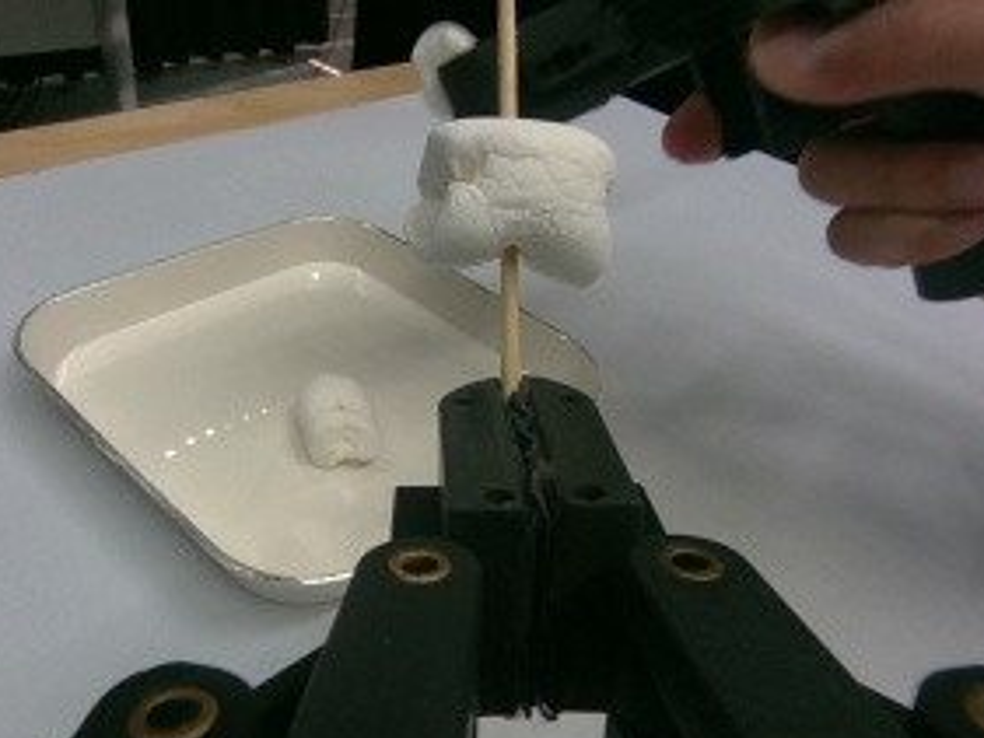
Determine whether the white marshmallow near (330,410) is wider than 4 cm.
no
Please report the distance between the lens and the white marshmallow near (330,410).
24.4 cm
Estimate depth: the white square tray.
26.3 cm
